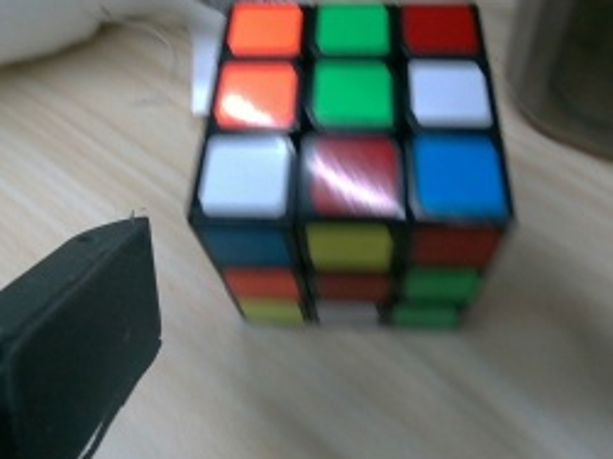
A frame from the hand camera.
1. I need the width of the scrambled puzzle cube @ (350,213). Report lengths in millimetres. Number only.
55
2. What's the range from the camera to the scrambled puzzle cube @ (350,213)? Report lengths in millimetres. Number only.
91
